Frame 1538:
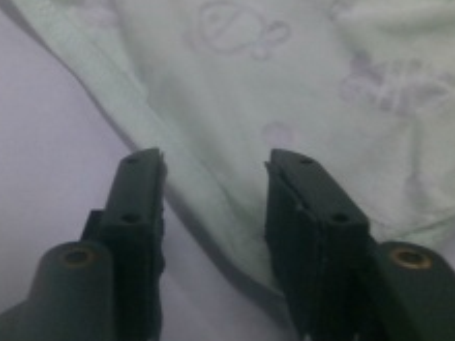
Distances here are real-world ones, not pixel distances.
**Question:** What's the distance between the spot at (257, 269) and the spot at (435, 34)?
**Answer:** That's roughly 8.3 cm.

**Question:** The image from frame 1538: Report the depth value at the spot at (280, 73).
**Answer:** Its depth is about 11.9 cm.

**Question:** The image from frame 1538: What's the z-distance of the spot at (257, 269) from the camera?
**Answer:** The camera is 9.2 cm from the spot at (257, 269).

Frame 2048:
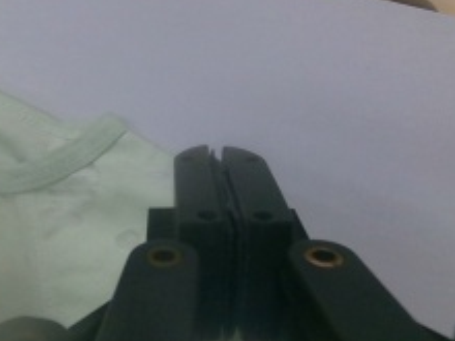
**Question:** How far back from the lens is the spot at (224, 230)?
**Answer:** It's roughly 8.1 cm from the lens.

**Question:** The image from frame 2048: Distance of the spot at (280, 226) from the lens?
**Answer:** I'd estimate 8.1 cm.

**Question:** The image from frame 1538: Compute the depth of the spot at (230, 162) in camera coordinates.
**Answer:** Estimated at 10.1 cm.

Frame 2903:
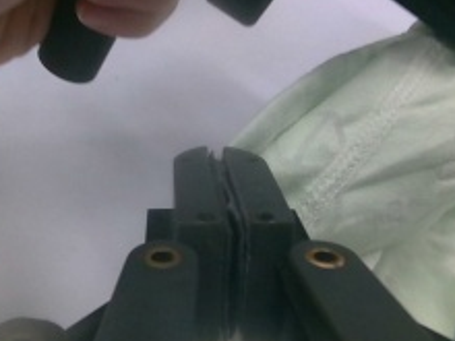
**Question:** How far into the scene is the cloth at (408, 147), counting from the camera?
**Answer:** That's 11.1 cm.

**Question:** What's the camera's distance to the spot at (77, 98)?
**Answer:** Looks like 23.3 cm.

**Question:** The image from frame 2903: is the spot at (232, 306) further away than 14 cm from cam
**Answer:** nope

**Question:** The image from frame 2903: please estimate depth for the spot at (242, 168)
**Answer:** Close to 9.7 cm.

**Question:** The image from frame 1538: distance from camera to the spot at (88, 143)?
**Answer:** Approximately 11.7 cm.

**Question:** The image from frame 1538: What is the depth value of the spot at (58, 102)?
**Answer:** Somewhere near 12.3 cm.

